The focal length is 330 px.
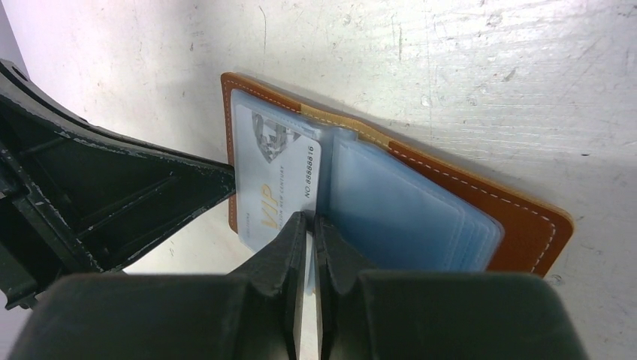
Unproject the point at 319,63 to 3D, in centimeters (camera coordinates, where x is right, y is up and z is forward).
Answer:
(0.2, 4.8, 13.4)

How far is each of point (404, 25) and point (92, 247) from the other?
0.155 meters

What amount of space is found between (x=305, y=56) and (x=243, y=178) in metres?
0.072

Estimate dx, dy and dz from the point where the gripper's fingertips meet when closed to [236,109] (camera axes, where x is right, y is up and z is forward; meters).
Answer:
(-0.036, 0.052, 0.011)

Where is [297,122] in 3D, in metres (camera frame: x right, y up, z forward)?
(-0.008, 0.024, 0.137)

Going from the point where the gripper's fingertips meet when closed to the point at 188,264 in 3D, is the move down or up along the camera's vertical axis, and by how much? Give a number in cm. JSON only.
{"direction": "down", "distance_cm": 6.1}

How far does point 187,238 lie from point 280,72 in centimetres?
19.4

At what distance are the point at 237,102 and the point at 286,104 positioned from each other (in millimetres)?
26

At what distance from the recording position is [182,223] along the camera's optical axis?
0.168 metres

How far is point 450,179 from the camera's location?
10.9cm

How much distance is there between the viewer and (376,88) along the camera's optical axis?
12.1 centimetres

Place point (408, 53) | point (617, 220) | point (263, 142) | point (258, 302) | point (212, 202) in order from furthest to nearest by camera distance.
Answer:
point (212, 202) → point (263, 142) → point (408, 53) → point (617, 220) → point (258, 302)

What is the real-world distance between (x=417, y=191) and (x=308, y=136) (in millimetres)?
49

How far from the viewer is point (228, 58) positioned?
171mm

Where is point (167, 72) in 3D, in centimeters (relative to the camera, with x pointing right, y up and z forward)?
(-10.0, 7.2, 21.8)

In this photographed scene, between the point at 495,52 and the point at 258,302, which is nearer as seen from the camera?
the point at 258,302

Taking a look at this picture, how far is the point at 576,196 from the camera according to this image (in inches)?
3.58

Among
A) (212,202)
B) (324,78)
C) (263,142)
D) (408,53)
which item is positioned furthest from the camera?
(212,202)

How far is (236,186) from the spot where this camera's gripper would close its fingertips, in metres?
0.054

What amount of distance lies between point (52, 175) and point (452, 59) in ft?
0.527

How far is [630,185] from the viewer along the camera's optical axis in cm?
8.3

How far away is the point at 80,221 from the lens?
0.462ft

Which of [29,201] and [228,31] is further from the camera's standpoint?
[228,31]

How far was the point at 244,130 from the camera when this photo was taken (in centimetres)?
16.2

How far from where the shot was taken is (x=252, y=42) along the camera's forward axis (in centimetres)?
15.6

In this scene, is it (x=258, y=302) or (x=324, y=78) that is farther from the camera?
(x=324, y=78)

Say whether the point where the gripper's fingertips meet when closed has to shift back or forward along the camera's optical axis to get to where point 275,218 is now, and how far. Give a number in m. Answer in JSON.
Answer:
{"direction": "forward", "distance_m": 0.019}
